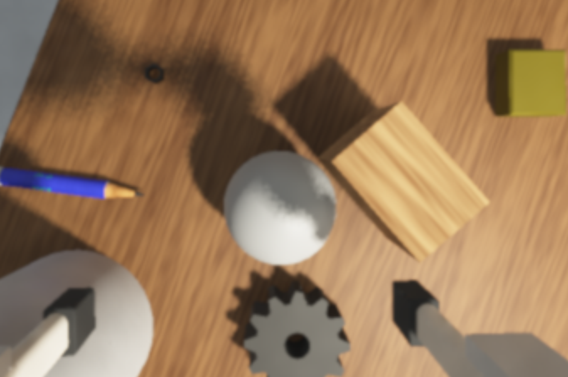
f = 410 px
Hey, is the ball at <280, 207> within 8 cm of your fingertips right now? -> yes
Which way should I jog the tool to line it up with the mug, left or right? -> left
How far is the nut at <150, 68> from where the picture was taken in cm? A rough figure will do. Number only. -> 23
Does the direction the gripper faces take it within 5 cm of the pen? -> no
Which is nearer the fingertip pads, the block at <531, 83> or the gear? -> gear
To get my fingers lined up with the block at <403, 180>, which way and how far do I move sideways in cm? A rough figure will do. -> right by 7
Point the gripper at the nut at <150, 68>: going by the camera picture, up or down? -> up
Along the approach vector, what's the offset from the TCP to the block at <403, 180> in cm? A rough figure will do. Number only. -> 3
